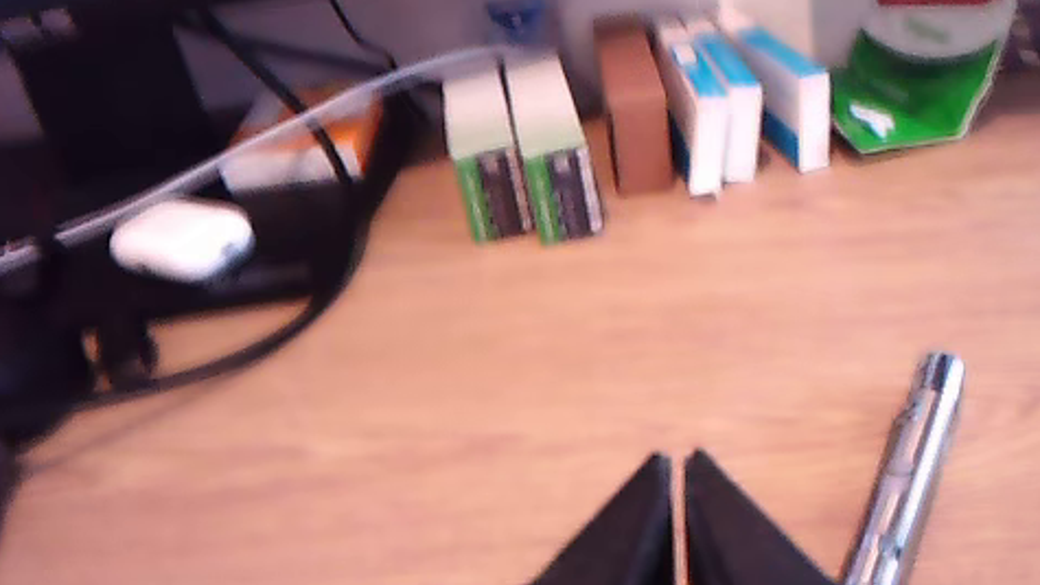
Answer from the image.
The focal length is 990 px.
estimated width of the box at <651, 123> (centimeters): 3.1
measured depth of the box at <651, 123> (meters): 0.494
